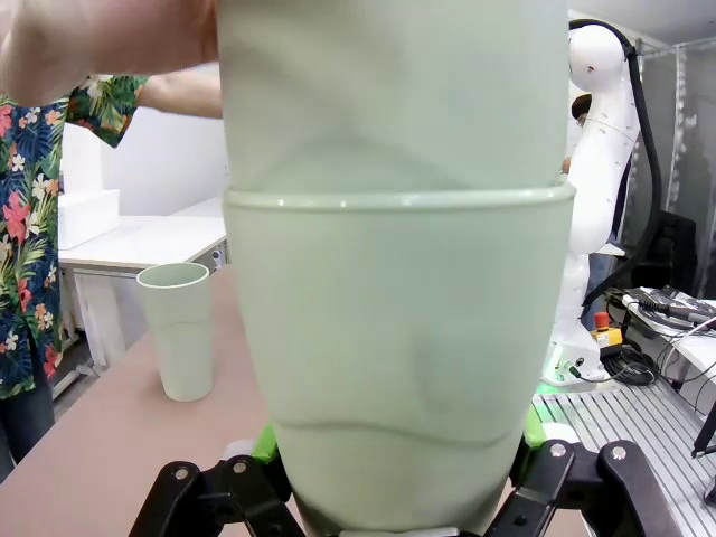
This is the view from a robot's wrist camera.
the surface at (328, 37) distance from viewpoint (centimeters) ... 5.2
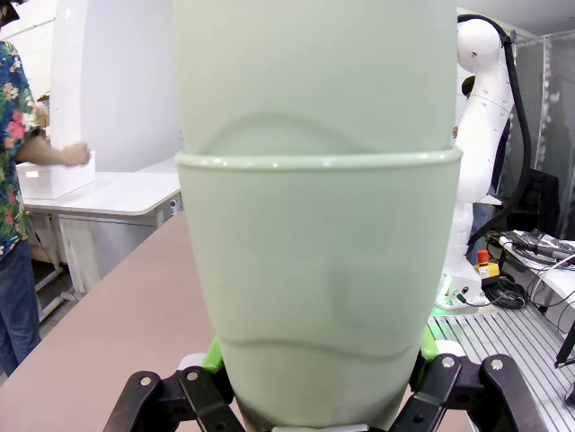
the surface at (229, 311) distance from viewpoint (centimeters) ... 7.8
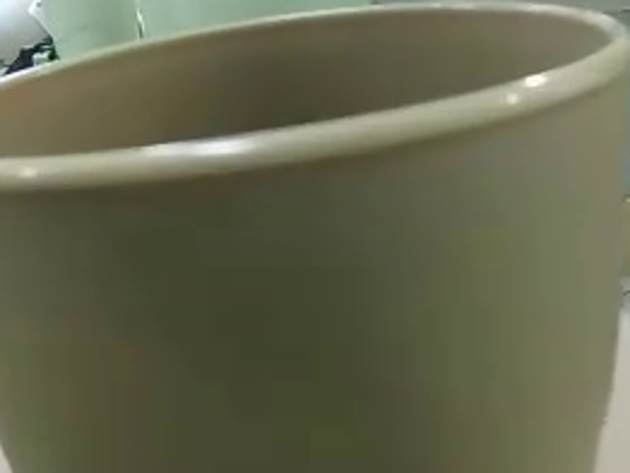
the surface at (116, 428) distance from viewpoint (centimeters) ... 6.9
